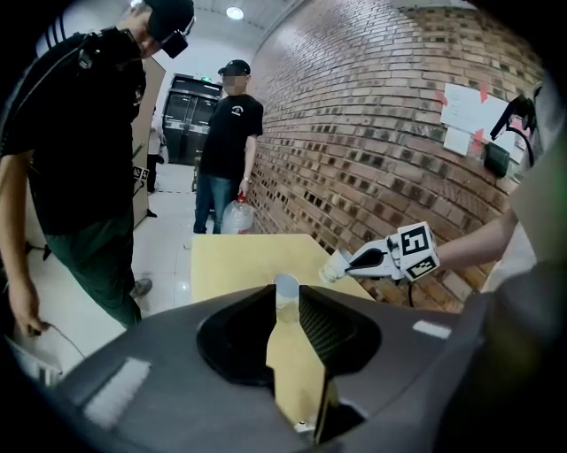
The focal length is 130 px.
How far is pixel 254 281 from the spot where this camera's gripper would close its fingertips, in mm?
322

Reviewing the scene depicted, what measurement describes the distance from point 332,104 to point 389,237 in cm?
86.4

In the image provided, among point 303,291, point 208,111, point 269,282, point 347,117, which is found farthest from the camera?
point 208,111

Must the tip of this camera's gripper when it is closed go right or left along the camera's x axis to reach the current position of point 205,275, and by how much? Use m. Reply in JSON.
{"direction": "left", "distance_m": 0.237}

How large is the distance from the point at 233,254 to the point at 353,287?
19.86 inches

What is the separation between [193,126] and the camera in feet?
10.981

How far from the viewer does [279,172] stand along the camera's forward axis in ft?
3.635

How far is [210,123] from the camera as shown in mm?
785

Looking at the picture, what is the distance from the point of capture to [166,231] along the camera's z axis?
1298 millimetres

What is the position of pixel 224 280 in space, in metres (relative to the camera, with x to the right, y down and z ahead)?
(-0.176, 0.171, 0.350)

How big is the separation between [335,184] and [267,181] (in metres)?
0.788

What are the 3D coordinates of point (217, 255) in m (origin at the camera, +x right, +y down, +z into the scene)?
(-0.232, 0.114, 0.423)

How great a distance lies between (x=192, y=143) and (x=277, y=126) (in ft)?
13.869

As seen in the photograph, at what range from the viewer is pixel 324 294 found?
0.274ft

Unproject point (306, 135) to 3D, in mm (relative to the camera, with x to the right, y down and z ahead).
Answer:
(151, -604, 837)

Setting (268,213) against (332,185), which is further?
(268,213)

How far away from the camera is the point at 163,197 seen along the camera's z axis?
1862 mm

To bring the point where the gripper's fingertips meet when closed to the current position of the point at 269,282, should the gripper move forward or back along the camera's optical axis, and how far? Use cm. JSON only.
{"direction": "forward", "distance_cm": 29.2}

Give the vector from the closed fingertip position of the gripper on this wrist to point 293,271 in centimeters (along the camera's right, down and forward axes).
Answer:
(2.4, 13.3, 37.7)

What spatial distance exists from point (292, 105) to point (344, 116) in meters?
0.653

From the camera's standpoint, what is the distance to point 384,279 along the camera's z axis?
44.5 cm

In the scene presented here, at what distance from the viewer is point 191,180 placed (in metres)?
2.966

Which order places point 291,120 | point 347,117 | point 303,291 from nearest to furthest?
point 303,291
point 347,117
point 291,120

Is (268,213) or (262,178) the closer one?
(268,213)

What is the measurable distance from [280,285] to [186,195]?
9.037 feet

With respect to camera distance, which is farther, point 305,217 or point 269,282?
point 305,217

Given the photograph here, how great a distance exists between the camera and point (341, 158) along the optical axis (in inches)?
24.72
